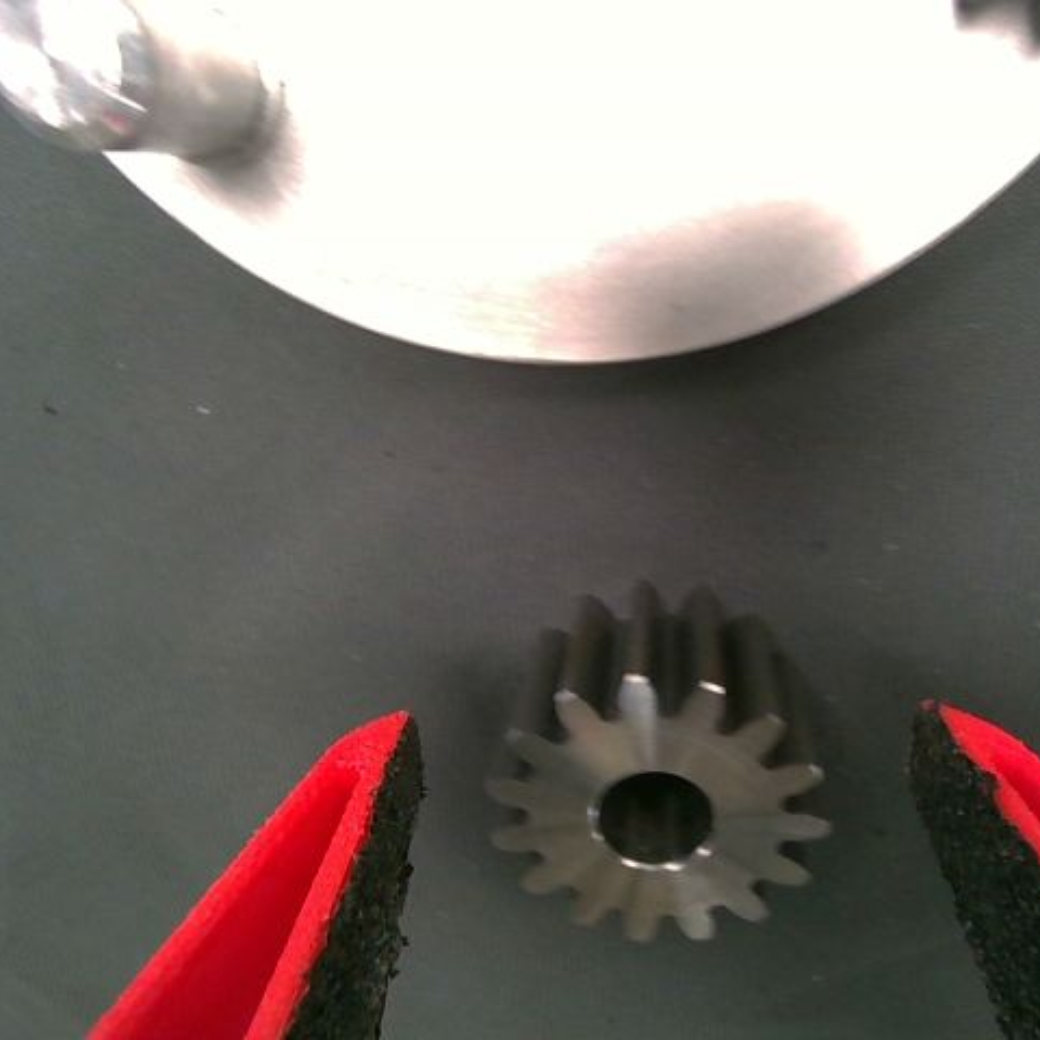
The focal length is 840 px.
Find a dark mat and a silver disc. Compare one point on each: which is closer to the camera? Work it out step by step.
Dark mat: at (154, 583), depth: about 12.4 cm
Silver disc: at (612, 176), depth: about 9.0 cm
Compare the depths: 9.0 < 12.4
Closer: silver disc
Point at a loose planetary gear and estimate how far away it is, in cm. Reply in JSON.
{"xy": [655, 798], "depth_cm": 10.9}
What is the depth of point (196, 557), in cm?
12.2
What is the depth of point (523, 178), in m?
0.09
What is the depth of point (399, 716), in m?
0.10
